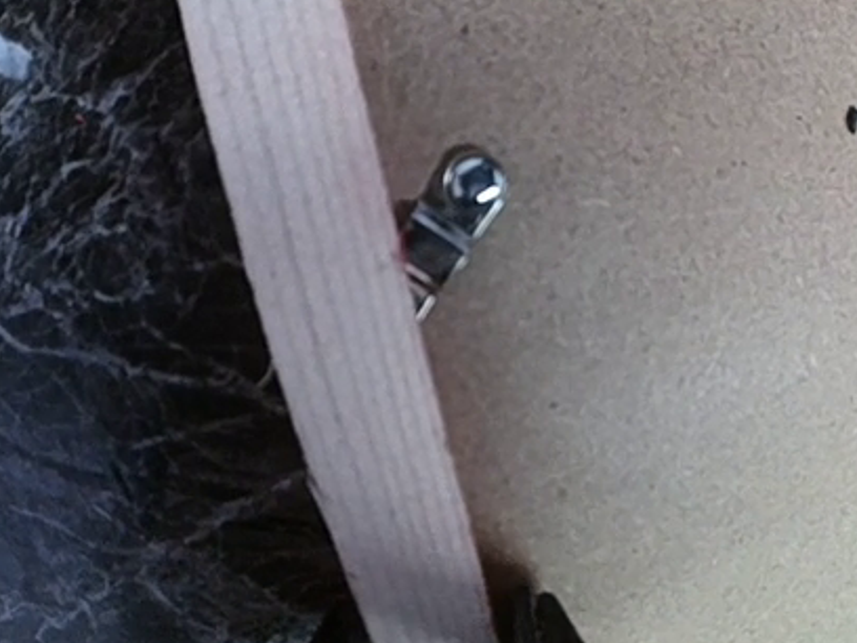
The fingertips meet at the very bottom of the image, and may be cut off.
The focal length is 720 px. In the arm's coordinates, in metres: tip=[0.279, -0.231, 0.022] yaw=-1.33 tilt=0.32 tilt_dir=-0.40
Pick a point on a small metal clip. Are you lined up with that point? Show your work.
Small metal clip: pixel (463, 198)
Where the gripper would land: (446, 625)
Offset right in the image ≈ 0.003 m
Offset up in the image ≈ 0.060 m
Image right, in the arm's axes = (cos(yaw), sin(yaw)) = (cos(-1.33), sin(-1.33)) = (0.238, -0.971)
Image up, in the arm's axes = (-sin(yaw), cos(yaw)) = (0.971, 0.238)
Move = offset right × image right + offset up × image up = 0.003 × (0.238, -0.971) + 0.060 × (0.971, 0.238) = (0.059, 0.011) m
New position = tip + move = (0.279, -0.231) + (0.059, 0.011) = (0.338, -0.220) m
Distance to move = √(0.059² + 0.011²) = 0.060 m
Lined up (within 0.02 m)? 0.060 ≥ 0.02, so no
